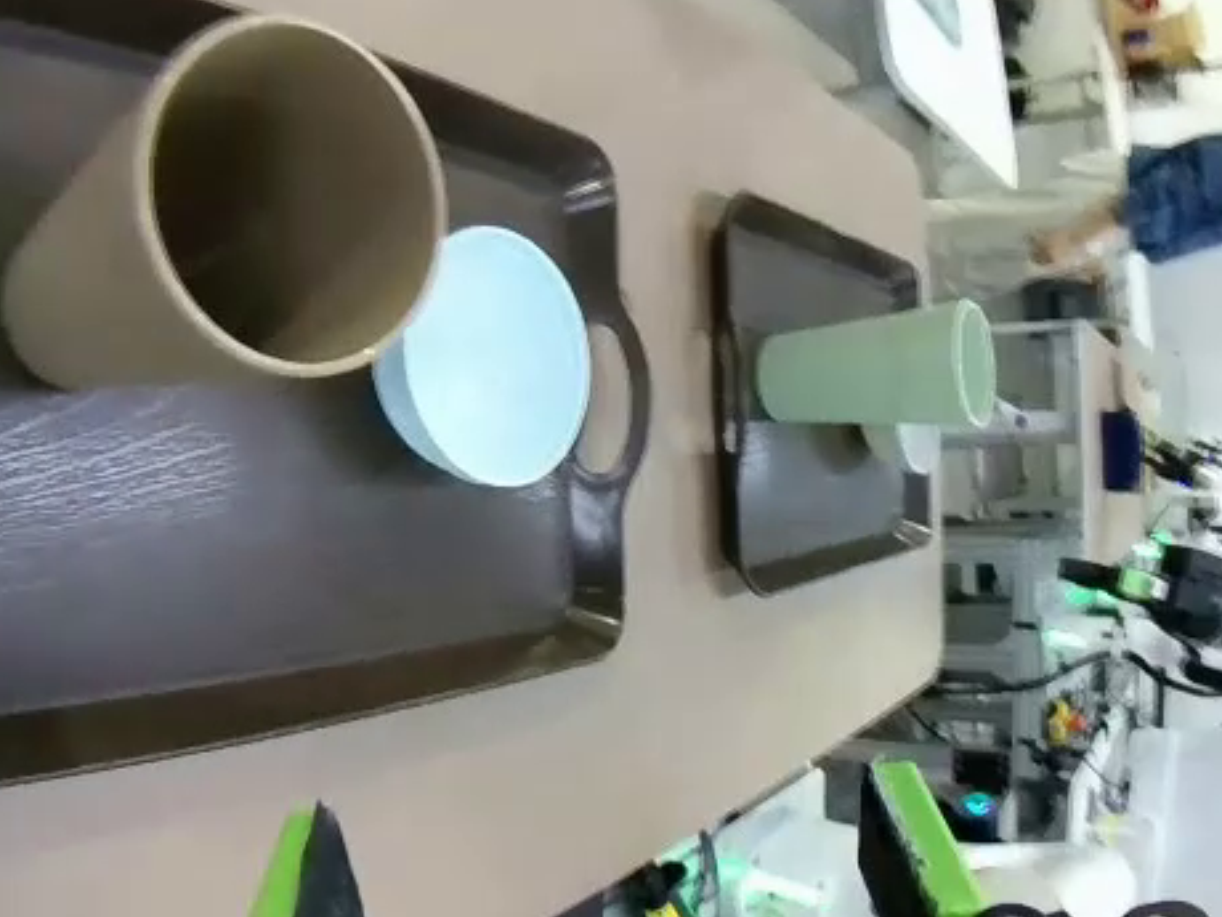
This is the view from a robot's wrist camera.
If someone at the camera is told to take the leftmost of the two, which do they pick, the pale green cup at (901, 368) or the tan cup at (253, 227)? the tan cup
If someone named the wrong side of the pale green cup at (901, 368) for the tan cup at (253, 227) from the camera's view, which side would the error say: right or left? right
